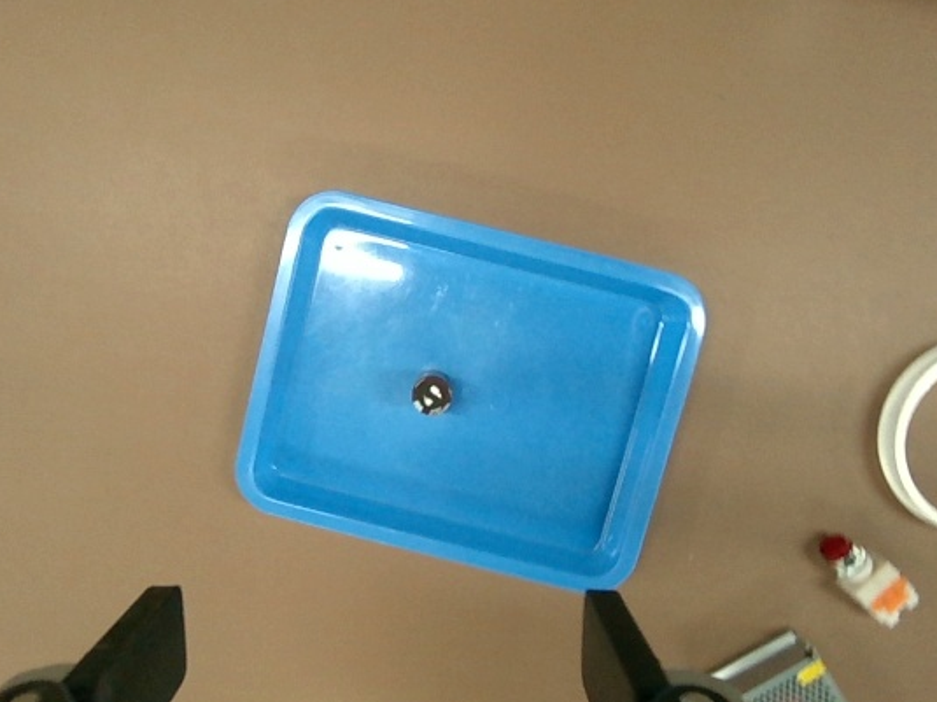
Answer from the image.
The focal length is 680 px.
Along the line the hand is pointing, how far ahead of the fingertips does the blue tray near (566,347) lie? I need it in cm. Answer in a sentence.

For the fingertips to be even with the blue tray near (566,347), the arm must advance 39.7 cm.

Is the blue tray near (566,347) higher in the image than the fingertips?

Yes.

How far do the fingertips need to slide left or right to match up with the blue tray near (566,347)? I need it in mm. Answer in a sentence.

The TCP must translate sideways to align with the blue tray near (566,347), by 124 mm right.

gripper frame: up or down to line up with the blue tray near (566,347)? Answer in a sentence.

In the gripper's frame, the vertical direction toward the blue tray near (566,347) is up.

